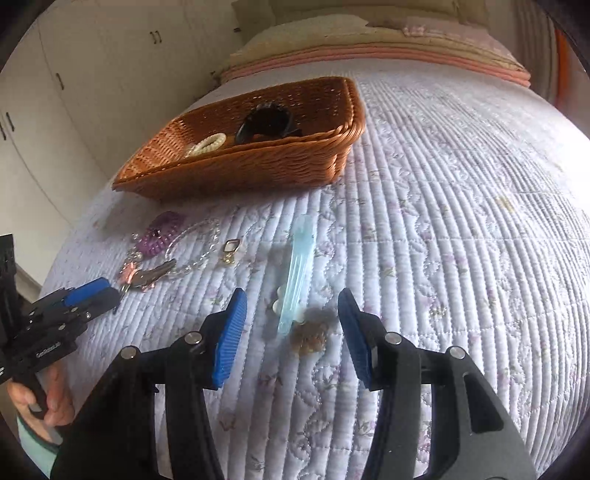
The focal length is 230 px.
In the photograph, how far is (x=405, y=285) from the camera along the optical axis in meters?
0.125

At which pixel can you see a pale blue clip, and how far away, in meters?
(299, 273), 0.148 meters

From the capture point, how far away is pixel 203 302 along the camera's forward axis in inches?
5.90

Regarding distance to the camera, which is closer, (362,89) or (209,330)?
(209,330)

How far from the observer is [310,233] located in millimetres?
169

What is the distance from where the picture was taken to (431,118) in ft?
0.823

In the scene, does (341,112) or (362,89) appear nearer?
(341,112)

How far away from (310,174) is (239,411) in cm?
17.5

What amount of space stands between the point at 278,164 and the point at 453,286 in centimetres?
14.9

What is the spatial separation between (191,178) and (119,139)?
1316 millimetres

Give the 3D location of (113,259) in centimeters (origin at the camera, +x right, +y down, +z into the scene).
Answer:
(-22.1, 2.4, 21.3)

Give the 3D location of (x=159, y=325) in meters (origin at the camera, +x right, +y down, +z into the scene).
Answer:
(-0.106, 0.067, 0.147)

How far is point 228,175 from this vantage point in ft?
0.621

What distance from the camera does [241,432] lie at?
0.090m

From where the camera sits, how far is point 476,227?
133 millimetres

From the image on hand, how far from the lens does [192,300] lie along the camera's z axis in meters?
0.154

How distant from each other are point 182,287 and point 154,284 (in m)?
0.038

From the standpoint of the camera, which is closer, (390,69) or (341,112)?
(341,112)

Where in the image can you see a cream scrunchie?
[207, 144]
